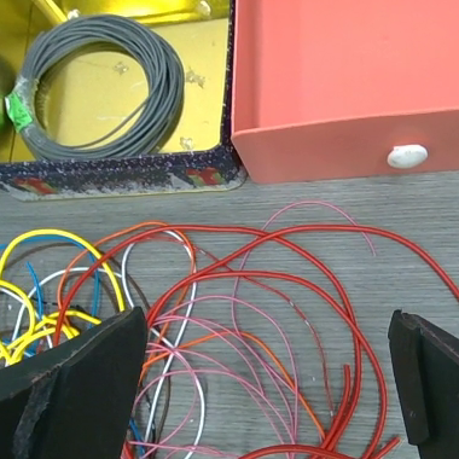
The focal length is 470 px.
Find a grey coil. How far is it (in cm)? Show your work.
Pixel: (128, 35)
Opposite edges: (13, 90), (182, 83)
Span in pixels = √((182 − 13)² + (90 − 83)²) = 169 px
Real span ≈ 11.6 cm
Distance = focal length × real span / span in pixels = 470 × 11.6 / 169 = 32.3 cm
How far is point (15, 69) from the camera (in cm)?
32.8
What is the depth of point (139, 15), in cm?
34.9
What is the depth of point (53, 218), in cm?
31.8
